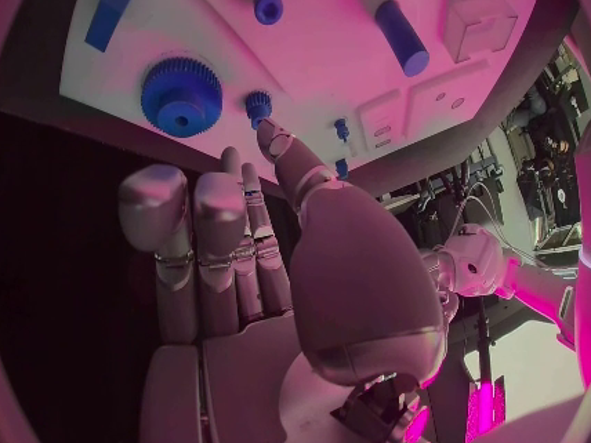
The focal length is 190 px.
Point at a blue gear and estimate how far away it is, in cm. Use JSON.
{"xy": [181, 98], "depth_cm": 9.8}
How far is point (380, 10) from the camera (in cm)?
7.9
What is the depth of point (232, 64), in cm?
10.9
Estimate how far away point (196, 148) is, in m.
0.175
